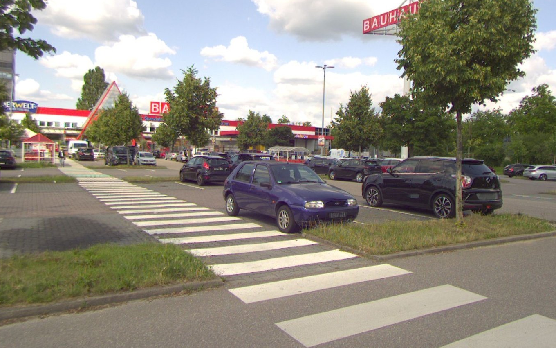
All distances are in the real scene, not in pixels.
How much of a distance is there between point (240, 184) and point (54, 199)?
6.07m

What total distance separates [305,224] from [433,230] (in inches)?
99.4

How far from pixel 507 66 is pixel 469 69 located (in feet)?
3.88

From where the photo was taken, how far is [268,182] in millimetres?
8533

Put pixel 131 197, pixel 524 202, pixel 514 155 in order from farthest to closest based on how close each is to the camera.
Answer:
pixel 514 155 > pixel 524 202 > pixel 131 197

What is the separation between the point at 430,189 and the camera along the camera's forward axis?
36.2ft

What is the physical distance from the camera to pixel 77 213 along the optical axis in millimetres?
9383

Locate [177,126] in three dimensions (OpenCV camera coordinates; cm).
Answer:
(-571, -258, 2257)

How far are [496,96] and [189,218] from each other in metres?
6.94

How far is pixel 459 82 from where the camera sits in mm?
7486

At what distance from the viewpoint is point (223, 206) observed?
11.0 metres

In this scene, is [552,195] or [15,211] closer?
[15,211]

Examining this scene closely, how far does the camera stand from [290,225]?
8.10 m

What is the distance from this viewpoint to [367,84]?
30.0 metres

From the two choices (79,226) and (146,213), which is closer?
(79,226)

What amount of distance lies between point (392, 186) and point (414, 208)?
0.86 metres

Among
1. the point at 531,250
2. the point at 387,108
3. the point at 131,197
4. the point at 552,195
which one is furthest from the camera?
the point at 387,108

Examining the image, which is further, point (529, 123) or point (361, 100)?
point (529, 123)

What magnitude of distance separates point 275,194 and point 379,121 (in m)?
27.9

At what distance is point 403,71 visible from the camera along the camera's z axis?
9.16m

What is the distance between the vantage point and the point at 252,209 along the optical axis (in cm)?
1048

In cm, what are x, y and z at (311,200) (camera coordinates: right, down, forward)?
(65, 49, 791)

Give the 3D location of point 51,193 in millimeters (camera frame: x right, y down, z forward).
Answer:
(-7548, 624, 13184)
